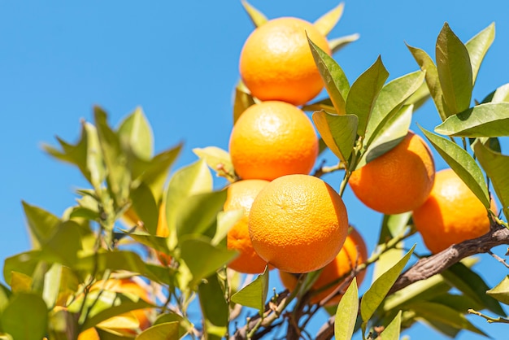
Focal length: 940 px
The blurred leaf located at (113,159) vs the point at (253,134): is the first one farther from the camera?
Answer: no
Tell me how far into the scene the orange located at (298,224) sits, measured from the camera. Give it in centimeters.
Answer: It's 71.8 centimeters away.
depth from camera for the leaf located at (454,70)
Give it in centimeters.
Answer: The depth is 76.0 centimeters.
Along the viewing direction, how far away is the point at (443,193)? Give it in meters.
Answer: That's 0.851 meters.
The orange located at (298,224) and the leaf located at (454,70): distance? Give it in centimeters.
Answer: 18.1 centimeters
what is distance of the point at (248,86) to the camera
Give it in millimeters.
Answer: Close to 916 millimeters.
